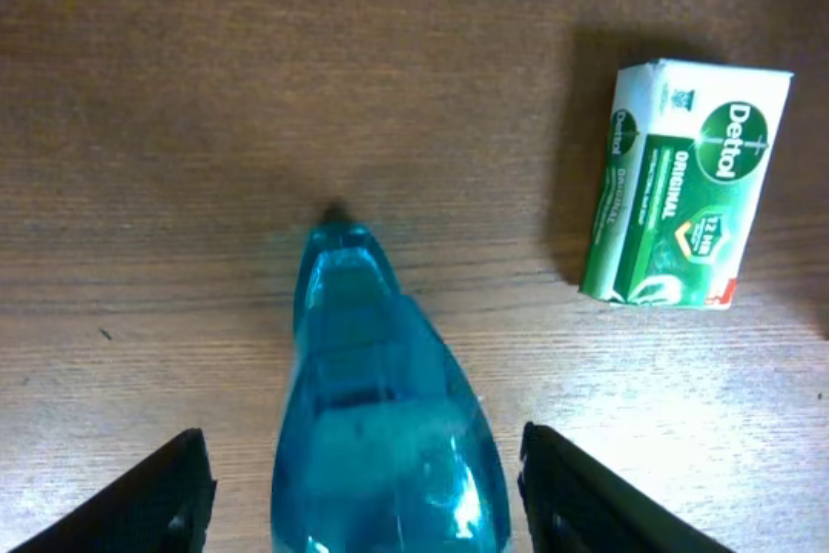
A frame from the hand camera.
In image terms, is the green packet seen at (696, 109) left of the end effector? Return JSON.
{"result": false}
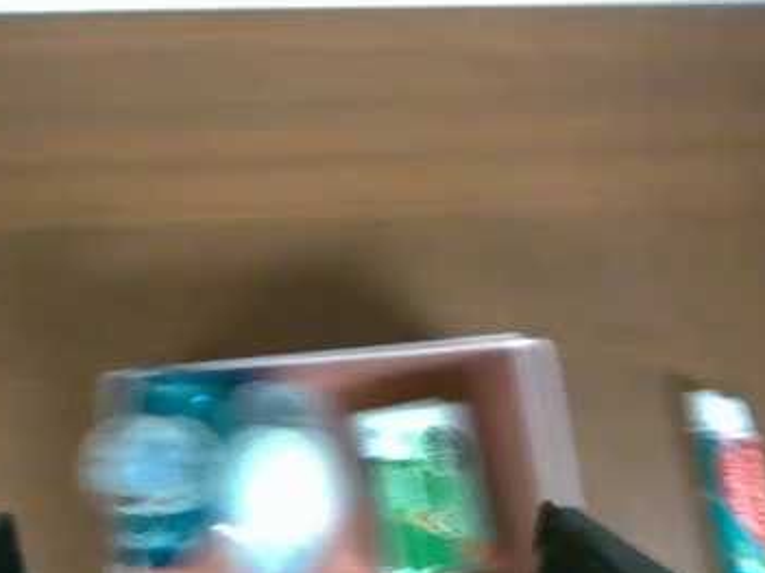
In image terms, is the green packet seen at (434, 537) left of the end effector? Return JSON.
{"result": false}
